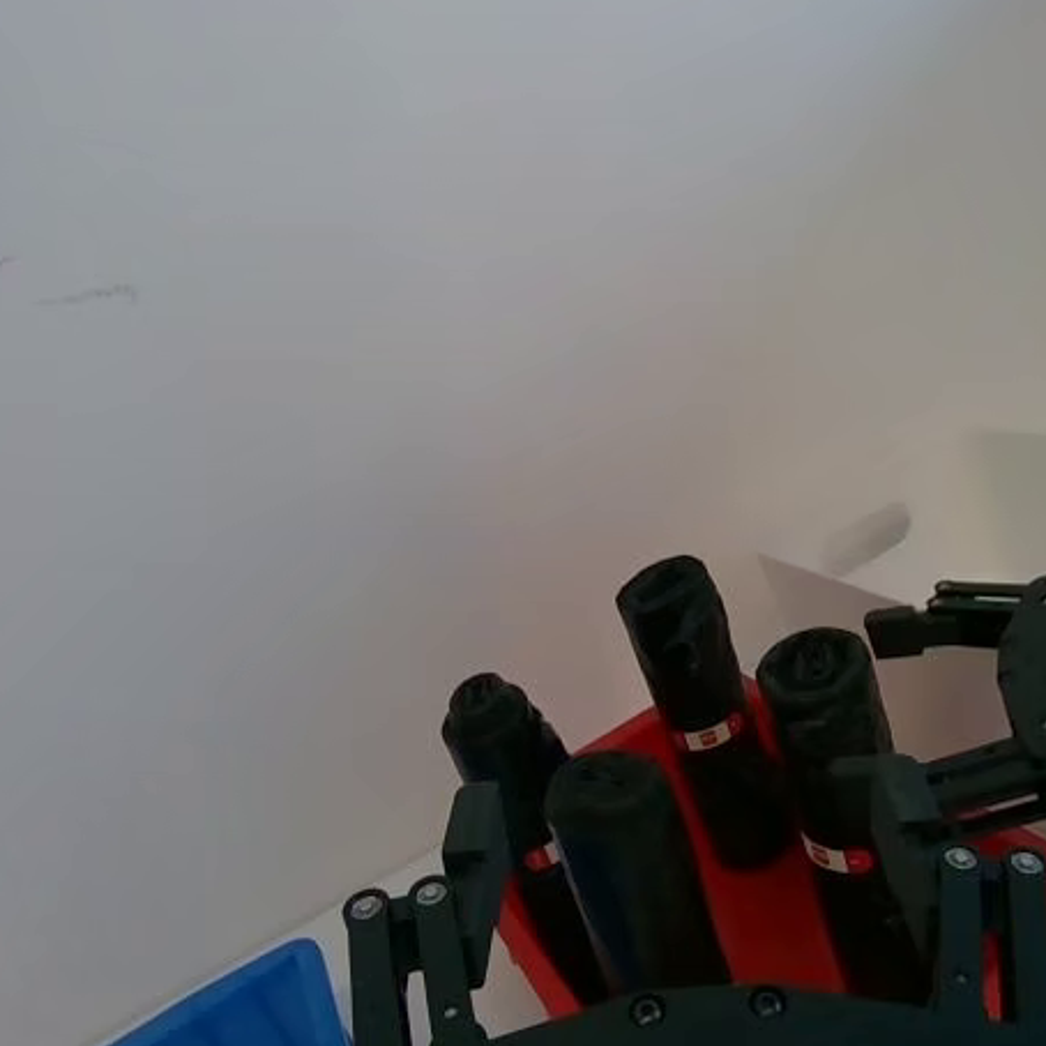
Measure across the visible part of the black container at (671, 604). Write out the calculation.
Actual size ≈ 3.8 cm
Opposite edges: (668, 729), (746, 700)
Size in the image = √((746 − 668)² + (729 − 700)²) = 83 px
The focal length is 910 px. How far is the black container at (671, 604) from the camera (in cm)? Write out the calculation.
Depth = focal length × actual size / size in the image = 910 × 3.8 / 83 = 41.7 cm
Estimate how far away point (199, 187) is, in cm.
42.5
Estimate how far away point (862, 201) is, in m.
0.609
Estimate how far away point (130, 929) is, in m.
0.465
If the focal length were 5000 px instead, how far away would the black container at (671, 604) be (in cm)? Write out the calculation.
Depth = focal length × actual size / size in the image = 5000 × 3.8 / 83 = 228.9 cm
